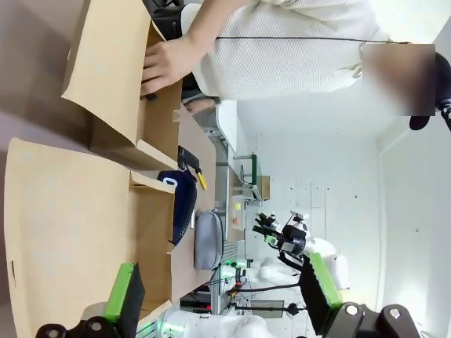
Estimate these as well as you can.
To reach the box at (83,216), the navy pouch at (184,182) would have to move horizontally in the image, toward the left.
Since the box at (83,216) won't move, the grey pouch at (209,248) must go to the left in the image to meet it.
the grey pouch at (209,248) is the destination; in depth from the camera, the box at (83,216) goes farther
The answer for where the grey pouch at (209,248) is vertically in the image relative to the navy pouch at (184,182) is down.
